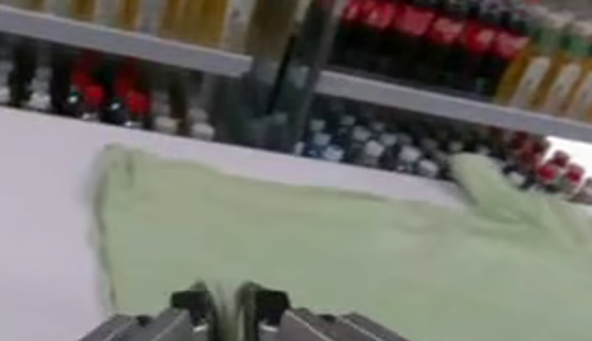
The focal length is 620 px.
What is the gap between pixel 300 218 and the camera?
0.445m

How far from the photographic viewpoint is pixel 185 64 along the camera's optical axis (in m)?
1.008

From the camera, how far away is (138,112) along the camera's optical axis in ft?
3.367

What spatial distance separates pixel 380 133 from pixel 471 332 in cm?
98.5

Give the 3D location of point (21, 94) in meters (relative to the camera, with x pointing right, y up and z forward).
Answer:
(-0.479, 0.133, 1.010)

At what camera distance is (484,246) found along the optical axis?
50.6 centimetres

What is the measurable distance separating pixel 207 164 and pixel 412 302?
0.567ft

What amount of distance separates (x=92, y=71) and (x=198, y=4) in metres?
0.240

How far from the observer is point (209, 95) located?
120.0 centimetres

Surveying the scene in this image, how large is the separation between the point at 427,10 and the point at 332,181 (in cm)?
72.5

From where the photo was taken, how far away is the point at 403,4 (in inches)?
44.87

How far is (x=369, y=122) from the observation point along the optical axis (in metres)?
1.376

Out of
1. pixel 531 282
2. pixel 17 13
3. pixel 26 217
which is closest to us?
pixel 26 217

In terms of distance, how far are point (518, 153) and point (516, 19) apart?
38.8 centimetres

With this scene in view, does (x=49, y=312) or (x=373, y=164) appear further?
(x=373, y=164)

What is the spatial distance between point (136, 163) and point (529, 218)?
1.172 feet

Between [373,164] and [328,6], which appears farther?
[373,164]

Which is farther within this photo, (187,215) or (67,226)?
(187,215)

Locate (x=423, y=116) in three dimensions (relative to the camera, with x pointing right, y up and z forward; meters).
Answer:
(0.293, 0.129, 1.524)

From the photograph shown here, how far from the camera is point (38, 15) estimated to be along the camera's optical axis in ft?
2.921

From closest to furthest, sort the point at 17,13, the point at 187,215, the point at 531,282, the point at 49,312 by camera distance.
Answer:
the point at 49,312 → the point at 187,215 → the point at 531,282 → the point at 17,13

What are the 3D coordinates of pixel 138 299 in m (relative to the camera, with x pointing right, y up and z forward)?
(-0.081, -0.066, 0.310)

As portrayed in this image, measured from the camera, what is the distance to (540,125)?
4.373 feet
